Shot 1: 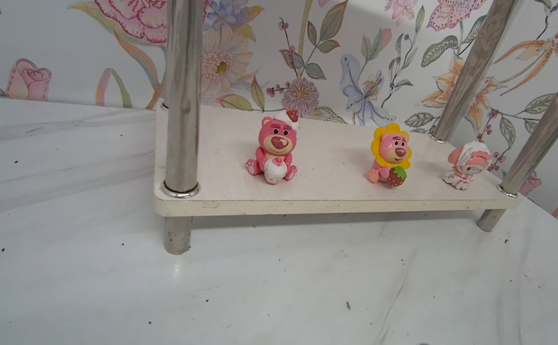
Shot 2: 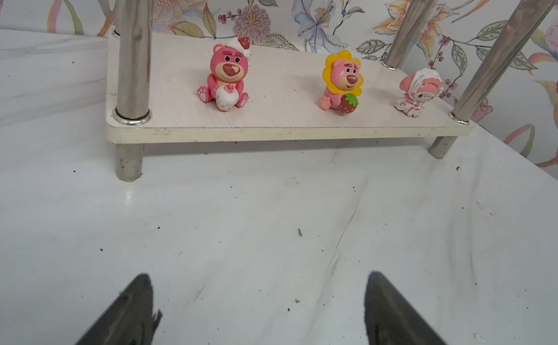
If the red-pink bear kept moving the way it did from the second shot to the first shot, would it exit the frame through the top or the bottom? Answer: the bottom
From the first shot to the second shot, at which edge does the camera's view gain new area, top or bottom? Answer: bottom
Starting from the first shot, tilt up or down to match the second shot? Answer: down
